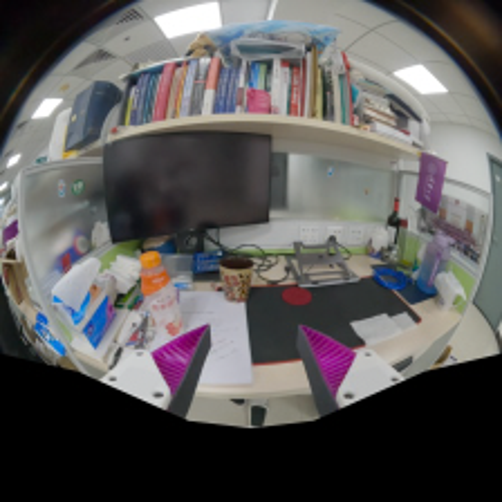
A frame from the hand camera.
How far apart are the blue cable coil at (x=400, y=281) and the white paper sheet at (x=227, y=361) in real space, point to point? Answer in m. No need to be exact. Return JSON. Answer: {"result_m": 0.65}
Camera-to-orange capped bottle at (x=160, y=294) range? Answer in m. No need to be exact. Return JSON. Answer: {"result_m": 0.32}
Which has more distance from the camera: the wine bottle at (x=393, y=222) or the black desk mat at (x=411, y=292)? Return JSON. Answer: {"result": "wine bottle"}
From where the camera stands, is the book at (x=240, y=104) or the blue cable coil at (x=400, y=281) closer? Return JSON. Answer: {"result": "book"}
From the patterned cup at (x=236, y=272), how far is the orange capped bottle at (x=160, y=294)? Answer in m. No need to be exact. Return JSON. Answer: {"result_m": 0.19}
